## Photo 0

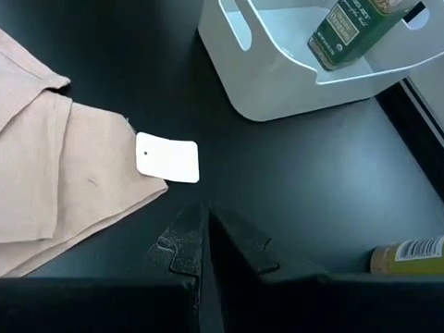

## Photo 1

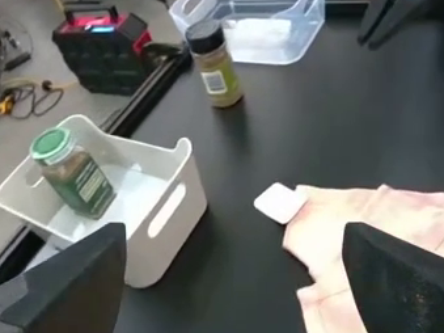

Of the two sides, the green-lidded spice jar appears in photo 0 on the right.
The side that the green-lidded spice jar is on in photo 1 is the left.
